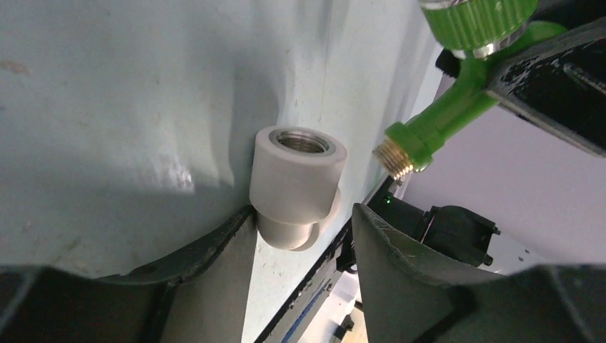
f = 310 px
Would moving the white elbow fitting rightward in the camera view bring it horizontally closer to the bright green faucet? -> yes
Numbering the items starting from the image's left edge, which gets number 1, the bright green faucet or the white elbow fitting? -> the white elbow fitting
A caption banner slides in from one edge of the photo. From which edge, top or bottom, must it come to cover the bright green faucet before the white elbow fitting? -> top
Rejecting the object shown higher in the frame, which of the bright green faucet or the white elbow fitting would be chosen? -> the white elbow fitting
